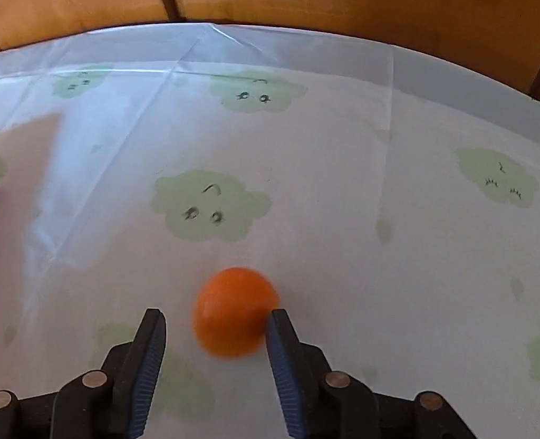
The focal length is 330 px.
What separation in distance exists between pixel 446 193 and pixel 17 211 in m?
0.286

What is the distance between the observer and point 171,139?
200mm

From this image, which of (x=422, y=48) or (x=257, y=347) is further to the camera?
(x=422, y=48)

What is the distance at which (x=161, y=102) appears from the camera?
8.54 inches

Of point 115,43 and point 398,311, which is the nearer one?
point 398,311

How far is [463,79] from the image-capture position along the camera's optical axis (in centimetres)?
21.7

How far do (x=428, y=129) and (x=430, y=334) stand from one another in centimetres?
13.1

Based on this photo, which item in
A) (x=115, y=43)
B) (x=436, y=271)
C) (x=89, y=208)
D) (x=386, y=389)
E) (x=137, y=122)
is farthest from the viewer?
(x=115, y=43)

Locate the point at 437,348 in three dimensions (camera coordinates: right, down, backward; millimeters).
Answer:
(85, 61, -136)

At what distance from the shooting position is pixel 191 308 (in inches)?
5.92

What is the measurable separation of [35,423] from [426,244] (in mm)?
182

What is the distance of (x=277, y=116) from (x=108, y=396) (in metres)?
0.184

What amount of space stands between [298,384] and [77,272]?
0.144 metres

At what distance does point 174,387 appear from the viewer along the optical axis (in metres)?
0.133

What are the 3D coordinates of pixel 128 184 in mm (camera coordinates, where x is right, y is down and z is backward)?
(-86, -22, -186)

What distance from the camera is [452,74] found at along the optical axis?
21.9cm

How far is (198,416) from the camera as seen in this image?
0.126 metres

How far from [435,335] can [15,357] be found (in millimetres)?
232

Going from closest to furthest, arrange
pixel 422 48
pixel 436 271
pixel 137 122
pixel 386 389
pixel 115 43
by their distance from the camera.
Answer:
pixel 386 389
pixel 436 271
pixel 137 122
pixel 422 48
pixel 115 43

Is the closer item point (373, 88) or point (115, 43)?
point (373, 88)

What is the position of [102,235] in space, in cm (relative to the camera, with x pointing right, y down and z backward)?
(-9.7, 0.9, -17.0)

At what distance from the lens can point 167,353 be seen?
140mm

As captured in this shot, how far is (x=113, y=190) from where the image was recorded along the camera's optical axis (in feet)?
0.605
